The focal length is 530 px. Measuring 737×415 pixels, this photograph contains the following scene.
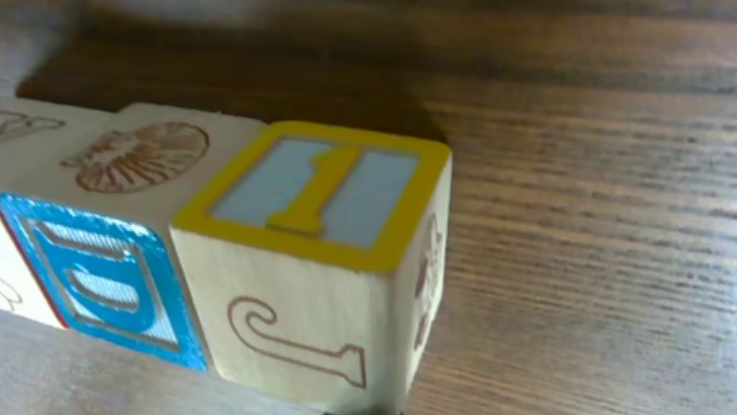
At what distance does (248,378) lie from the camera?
0.079 metres

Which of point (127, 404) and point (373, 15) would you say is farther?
point (127, 404)

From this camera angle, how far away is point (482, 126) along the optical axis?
75mm

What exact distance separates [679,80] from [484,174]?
0.027 m

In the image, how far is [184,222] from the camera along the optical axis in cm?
6.6

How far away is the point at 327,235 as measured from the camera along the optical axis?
6.3cm

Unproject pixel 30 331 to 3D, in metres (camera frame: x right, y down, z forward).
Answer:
(-0.113, 0.041, 0.173)

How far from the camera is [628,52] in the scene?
0.208 feet

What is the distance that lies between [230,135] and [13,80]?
0.055m

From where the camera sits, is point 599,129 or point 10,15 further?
point 10,15

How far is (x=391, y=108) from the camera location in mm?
79

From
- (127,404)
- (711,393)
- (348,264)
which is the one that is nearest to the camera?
(348,264)

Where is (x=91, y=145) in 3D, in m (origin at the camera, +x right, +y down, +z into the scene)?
(-0.044, -0.010, 0.083)

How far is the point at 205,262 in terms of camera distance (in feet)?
0.218

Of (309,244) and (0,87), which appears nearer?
(309,244)

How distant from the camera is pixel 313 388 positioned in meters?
0.075

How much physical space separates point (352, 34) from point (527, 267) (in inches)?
1.80

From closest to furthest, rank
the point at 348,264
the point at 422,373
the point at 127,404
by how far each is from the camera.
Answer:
the point at 348,264 < the point at 422,373 < the point at 127,404

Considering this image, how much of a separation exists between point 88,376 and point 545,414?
0.496 feet

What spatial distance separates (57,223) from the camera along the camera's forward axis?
73 mm

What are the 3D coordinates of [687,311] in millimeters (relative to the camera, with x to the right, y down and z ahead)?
(49, 16, 80)

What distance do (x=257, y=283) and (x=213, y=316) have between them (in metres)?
0.012
